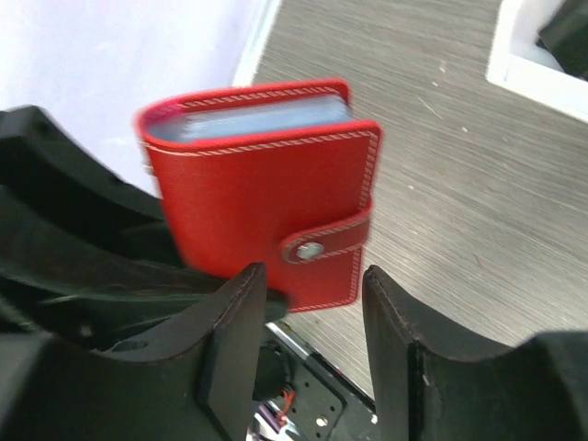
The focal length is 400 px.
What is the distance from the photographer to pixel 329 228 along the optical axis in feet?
0.484

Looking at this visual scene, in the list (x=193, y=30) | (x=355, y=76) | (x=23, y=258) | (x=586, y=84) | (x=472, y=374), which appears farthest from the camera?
(x=193, y=30)

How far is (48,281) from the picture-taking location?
0.119 m

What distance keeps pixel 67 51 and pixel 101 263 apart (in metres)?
0.427

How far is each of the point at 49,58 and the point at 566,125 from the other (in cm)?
52.0

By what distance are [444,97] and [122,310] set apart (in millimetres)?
339

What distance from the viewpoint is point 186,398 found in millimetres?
62

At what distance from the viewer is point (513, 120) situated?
333mm

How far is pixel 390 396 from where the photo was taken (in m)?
0.086

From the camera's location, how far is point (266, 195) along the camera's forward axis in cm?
13.3

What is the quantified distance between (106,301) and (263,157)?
0.078 m

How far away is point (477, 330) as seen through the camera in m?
0.348

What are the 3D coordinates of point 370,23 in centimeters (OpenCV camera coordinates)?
(8.3, -21.2, 42.3)

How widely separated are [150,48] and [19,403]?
0.565m

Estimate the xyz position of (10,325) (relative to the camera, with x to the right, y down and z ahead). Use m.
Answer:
(-0.086, 0.032, 0.126)

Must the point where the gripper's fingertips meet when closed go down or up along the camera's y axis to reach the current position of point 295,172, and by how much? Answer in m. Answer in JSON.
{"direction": "up", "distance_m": 0.035}

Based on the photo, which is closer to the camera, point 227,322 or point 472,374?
point 472,374

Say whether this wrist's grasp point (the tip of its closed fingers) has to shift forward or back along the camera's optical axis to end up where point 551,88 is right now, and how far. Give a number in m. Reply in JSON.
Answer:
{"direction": "forward", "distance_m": 0.135}

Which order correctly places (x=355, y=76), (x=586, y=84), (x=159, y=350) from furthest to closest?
(x=355, y=76)
(x=586, y=84)
(x=159, y=350)

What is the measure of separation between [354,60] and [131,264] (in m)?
0.370

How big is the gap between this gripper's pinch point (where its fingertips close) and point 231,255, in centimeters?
3.1

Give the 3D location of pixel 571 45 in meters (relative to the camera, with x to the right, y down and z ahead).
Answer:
(0.217, -0.137, 0.296)

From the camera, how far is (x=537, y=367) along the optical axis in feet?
0.112

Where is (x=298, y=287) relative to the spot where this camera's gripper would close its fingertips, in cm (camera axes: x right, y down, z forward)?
(-0.5, 0.9, 2.5)

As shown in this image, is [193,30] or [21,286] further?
[193,30]

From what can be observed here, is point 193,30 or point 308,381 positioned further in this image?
point 193,30

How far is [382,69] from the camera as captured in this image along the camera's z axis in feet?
1.356
